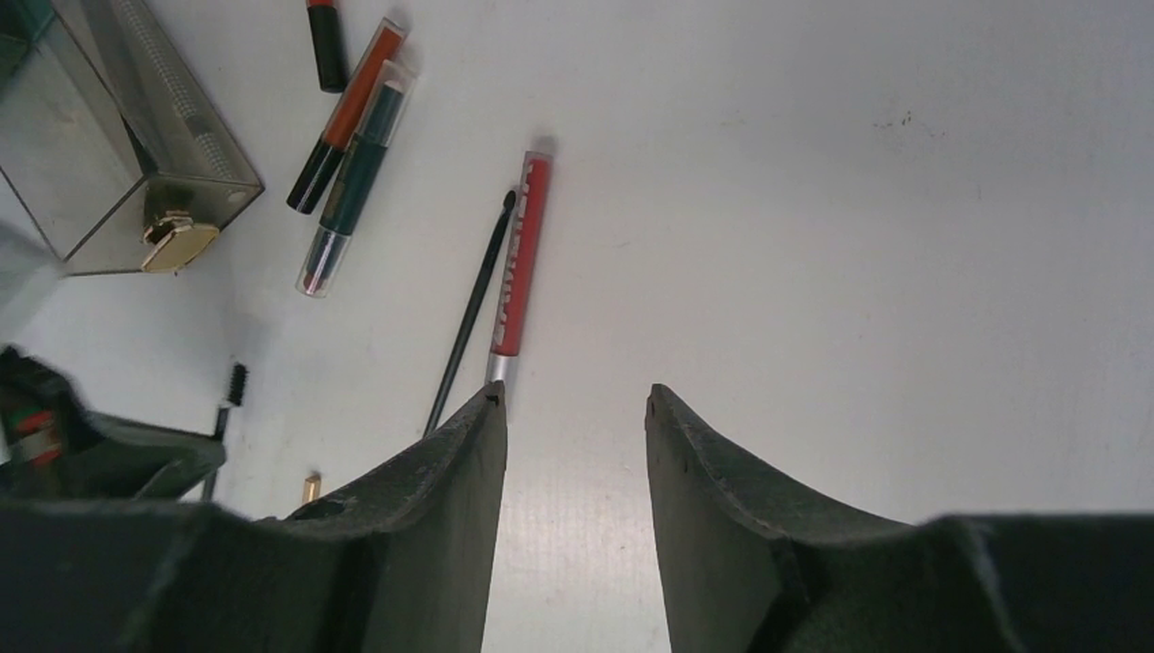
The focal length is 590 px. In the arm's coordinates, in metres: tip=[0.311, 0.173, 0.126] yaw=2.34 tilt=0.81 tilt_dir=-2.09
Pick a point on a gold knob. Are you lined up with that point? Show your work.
Gold knob: at (176, 242)
Going straight down, the gripper lands at: (652, 332)
Gap right in the picture ~ -0.229 m
Gap up in the picture ~ 0.041 m
Picture right, in the arm's axes = (cos(yaw), sin(yaw)) = (cos(2.34), sin(2.34)) = (-0.696, 0.718)
Picture up, in the arm's axes = (-sin(yaw), cos(yaw)) = (-0.718, -0.696)
Move = gap right * picture right + gap up * picture up = -0.229 * (-0.696, 0.718) + 0.041 * (-0.718, -0.696) = (0.130, -0.193) m
Target = tip + move = (0.311, 0.173) + (0.130, -0.193) = (0.441, -0.020) m
Distance to move = sqrt(0.130**2 + (-0.193)**2) = 0.233 m
Lined up (within 0.02 m)? 0.233 >= 0.02, so no
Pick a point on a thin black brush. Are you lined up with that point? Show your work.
Thin black brush: at (471, 317)
Going straight down, the gripper lands at: (652, 332)
Gap right in the picture ~ -0.088 m
Gap up in the picture ~ 0.004 m
Picture right, in the arm's axes = (cos(yaw), sin(yaw)) = (cos(2.34), sin(2.34)) = (-0.696, 0.718)
Picture up, in the arm's axes = (-sin(yaw), cos(yaw)) = (-0.718, -0.696)
Move = gap right * picture right + gap up * picture up = -0.088 * (-0.696, 0.718) + 0.004 * (-0.718, -0.696) = (0.058, -0.066) m
Target = tip + move = (0.311, 0.173) + (0.058, -0.066) = (0.369, 0.107) m
Distance to move = sqrt(0.058**2 + (-0.066)**2) = 0.088 m
Lined up (within 0.02 m)? 0.088 >= 0.02, so no
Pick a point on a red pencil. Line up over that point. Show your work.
Red pencil: at (519, 265)
Going straight down, the gripper lands at: (652, 332)
Gap right in the picture ~ -0.059 m
Gap up in the picture ~ 0.029 m
Picture right, in the arm's axes = (cos(yaw), sin(yaw)) = (cos(2.34), sin(2.34)) = (-0.696, 0.718)
Picture up, in the arm's axes = (-sin(yaw), cos(yaw)) = (-0.718, -0.696)
Move = gap right * picture right + gap up * picture up = -0.059 * (-0.696, 0.718) + 0.029 * (-0.718, -0.696) = (0.020, -0.063) m
Target = tip + move = (0.311, 0.173) + (0.020, -0.063) = (0.331, 0.110) m
Distance to move = sqrt(0.020**2 + (-0.063)**2) = 0.066 m
Already lined up (within 0.02 m)? 0.066 >= 0.02, so no
